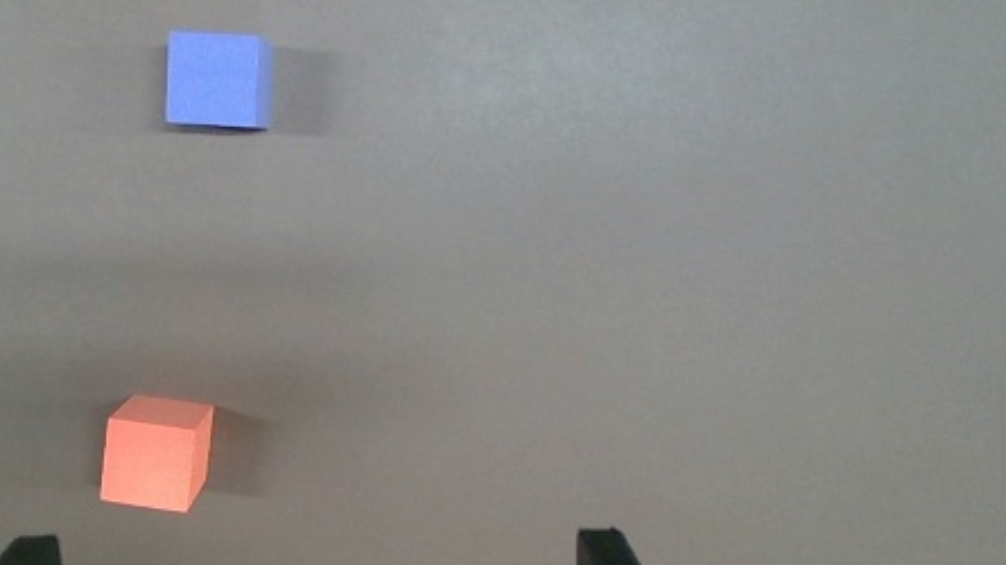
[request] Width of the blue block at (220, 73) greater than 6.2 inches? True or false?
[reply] False
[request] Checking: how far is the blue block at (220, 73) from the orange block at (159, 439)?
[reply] Roughly 10.0 inches
